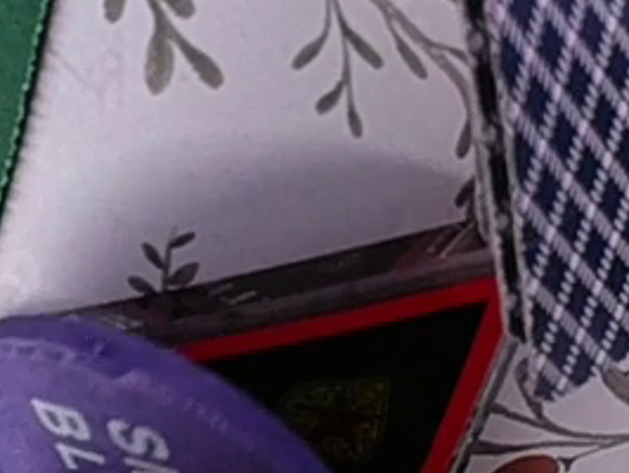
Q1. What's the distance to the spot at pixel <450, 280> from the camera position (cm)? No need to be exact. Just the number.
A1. 8

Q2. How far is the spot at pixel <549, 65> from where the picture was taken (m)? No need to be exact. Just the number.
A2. 0.05

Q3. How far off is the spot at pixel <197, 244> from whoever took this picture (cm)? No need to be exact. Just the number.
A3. 9

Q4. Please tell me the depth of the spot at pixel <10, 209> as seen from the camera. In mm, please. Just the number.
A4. 89

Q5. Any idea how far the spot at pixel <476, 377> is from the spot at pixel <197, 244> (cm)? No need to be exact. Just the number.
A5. 3

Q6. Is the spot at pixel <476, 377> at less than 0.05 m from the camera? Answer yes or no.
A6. no

